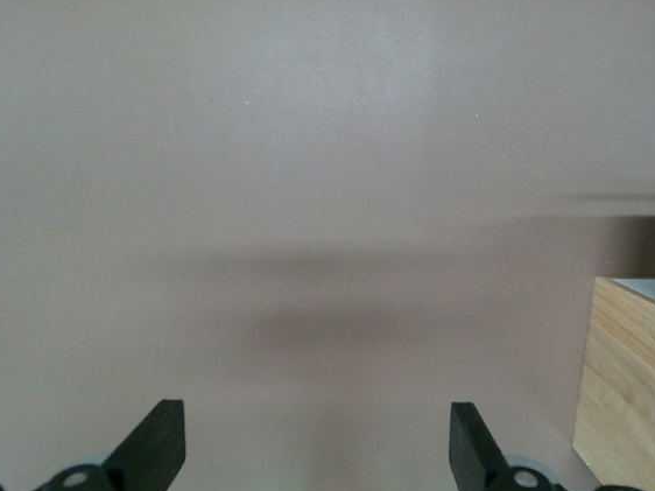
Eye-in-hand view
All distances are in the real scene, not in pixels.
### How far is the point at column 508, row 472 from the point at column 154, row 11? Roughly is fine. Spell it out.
Five hundred seventy-eight millimetres.

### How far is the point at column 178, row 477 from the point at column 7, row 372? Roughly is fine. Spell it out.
Two hundred seventy-one millimetres.

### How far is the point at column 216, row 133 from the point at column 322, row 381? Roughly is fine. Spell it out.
Three hundred fifty-two millimetres.

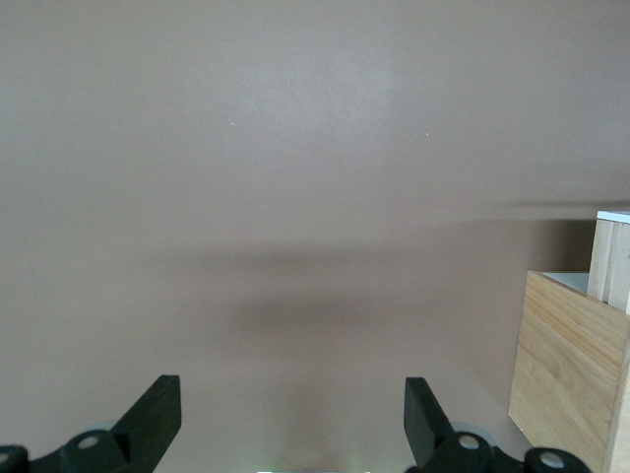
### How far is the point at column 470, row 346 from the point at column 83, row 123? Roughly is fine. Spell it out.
Six hundred seventy-three millimetres.

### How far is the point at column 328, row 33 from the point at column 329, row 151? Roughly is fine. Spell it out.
One hundred fifty-six millimetres.

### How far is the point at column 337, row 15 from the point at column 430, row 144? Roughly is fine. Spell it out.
Two hundred eighteen millimetres.

